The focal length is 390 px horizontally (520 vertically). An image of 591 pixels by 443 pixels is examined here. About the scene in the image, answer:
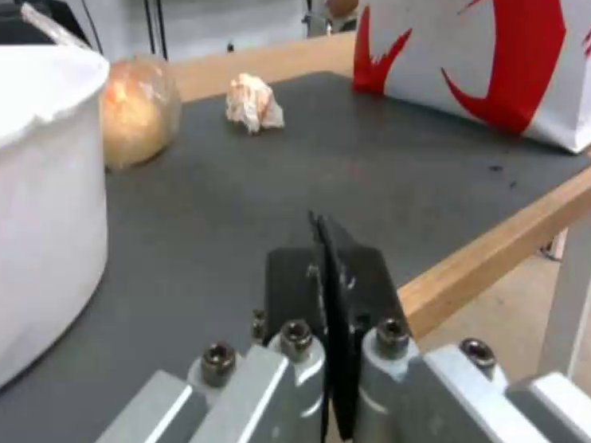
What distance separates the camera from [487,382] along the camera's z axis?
7.5cm

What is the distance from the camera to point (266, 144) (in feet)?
1.306

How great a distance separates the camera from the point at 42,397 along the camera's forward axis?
16.7 centimetres

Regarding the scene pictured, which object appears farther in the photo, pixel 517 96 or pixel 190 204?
pixel 517 96

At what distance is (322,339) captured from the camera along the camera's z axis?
3.86 inches

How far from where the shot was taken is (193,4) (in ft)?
9.758

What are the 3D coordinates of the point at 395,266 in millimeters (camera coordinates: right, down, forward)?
(62, 21, 242)

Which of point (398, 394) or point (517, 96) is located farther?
point (517, 96)

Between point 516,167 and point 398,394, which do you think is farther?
point 516,167

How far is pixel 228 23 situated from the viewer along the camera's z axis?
3.200m

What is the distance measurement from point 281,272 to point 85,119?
0.129 metres

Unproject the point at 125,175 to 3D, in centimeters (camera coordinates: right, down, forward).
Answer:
(-15.3, -3.1, 34.3)

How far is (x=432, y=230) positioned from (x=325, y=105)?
0.258m

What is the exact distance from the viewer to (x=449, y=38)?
398mm

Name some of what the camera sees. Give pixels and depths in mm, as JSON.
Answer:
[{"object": "crumpled tissue", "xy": [255, 104], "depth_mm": 411}]

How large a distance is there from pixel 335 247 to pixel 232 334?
9.4 cm

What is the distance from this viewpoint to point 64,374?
0.177 metres

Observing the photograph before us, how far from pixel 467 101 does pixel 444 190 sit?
0.138 metres
